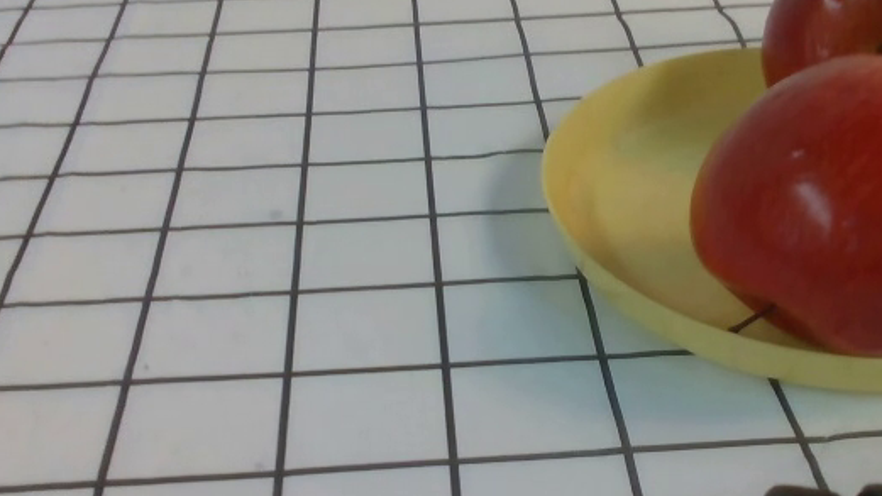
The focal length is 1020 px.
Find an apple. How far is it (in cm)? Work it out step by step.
Pixel: (842, 210)
Edge pixels: (841, 58), (841, 352)
Size in the image = 352 - 58 = 294 px
Actual size ≈ 7.6 cm
Distance from the camera = focal length · actual size / size in the image = 1020 · 7.6 / 294 = 26.4 cm
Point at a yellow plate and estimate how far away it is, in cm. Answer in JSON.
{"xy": [623, 156], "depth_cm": 37.4}
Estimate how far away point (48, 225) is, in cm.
36.1
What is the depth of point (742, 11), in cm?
46.6
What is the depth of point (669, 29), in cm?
45.6
